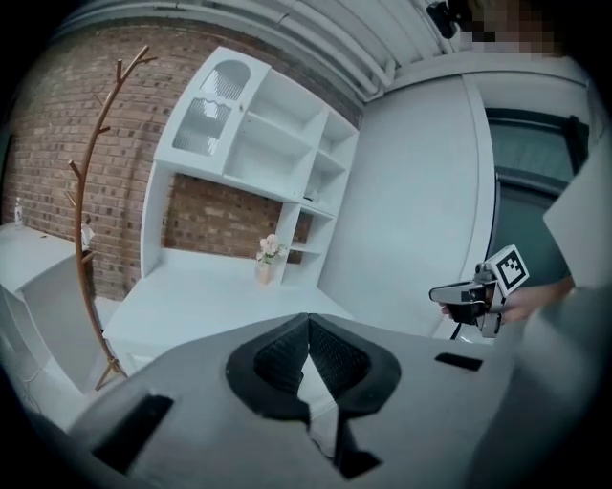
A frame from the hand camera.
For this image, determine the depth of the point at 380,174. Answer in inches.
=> 41.4
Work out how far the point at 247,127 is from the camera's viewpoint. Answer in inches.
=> 23.9
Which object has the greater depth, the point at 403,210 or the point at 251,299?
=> point at 403,210
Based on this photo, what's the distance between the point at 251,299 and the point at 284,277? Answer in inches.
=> 14.3
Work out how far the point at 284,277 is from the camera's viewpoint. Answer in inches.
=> 38.7
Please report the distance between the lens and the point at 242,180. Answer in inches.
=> 22.8
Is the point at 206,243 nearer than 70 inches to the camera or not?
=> yes
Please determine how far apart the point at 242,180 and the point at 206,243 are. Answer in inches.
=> 20.2
